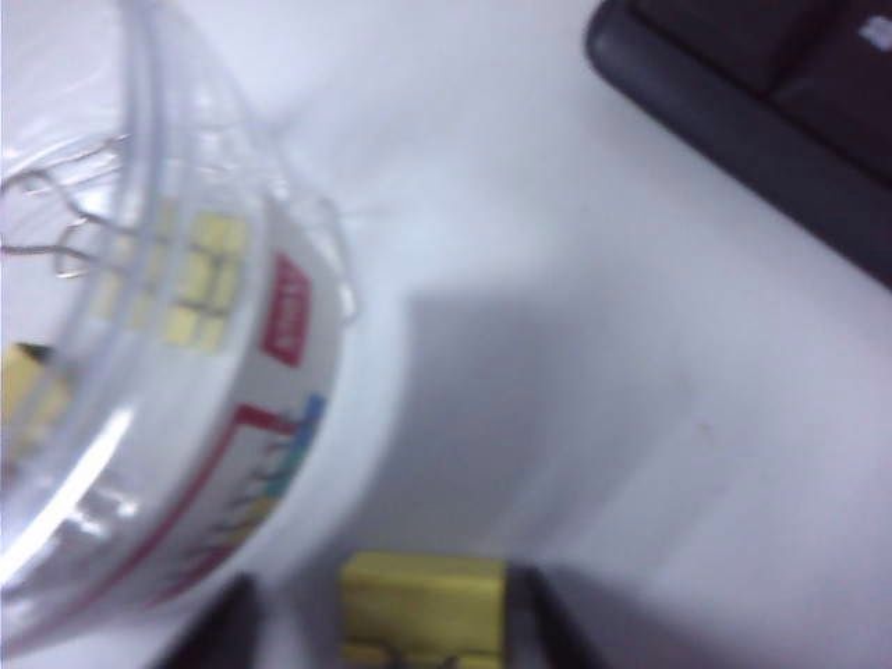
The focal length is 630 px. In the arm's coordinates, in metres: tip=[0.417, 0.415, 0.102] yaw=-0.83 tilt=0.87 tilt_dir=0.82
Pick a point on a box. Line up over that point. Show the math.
Box: pixel (154, 349)
Spot straight below the gripper: (400, 577)
Error right in the picture ≈ -0.015 m
Error up in the picture ≈ 0.022 m
Picture right, in the arm's axes = (cos(yaw), sin(yaw)) = (cos(-0.83), sin(-0.83)) = (0.675, -0.738)
Picture up, in the arm's axes = (-sin(yaw), cos(yaw)) = (0.738, 0.675)
Move = error right × picture right + error up × picture up = -0.015 × (0.675, -0.738) + 0.022 × (0.738, 0.675) = (0.006, 0.026) m
New position = tip + move = (0.417, 0.415) + (0.006, 0.026) = (0.423, 0.441) m
Length of the move = √(0.006² + 0.026²) = 0.027 m
Lined up already (within 0.02 m)? 0.027 ≥ 0.02, so no
